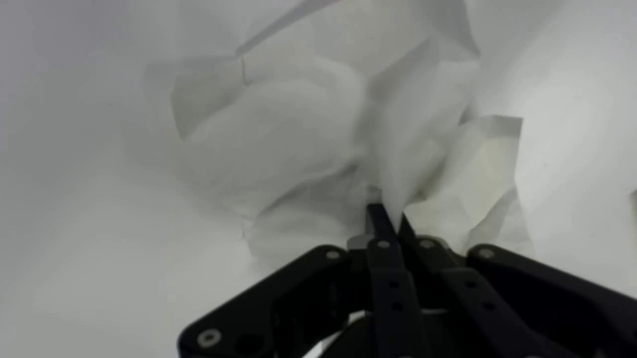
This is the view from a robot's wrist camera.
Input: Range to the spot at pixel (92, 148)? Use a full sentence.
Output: In camera coordinates, the spot at pixel (92, 148) has a depth of 6.2 inches.
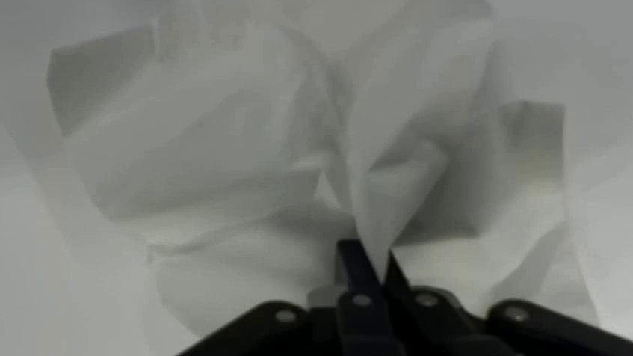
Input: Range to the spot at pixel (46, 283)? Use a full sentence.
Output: In camera coordinates, the spot at pixel (46, 283) has a depth of 7.0 inches.
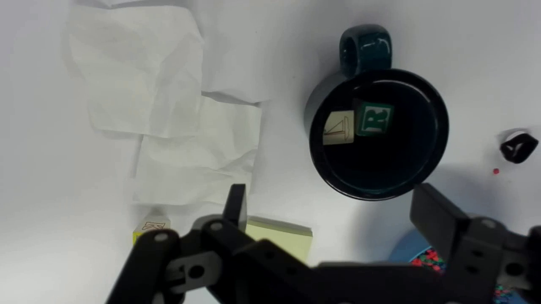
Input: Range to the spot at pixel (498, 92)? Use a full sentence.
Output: In camera coordinates, the spot at pixel (498, 92) has a depth of 12.3 inches.
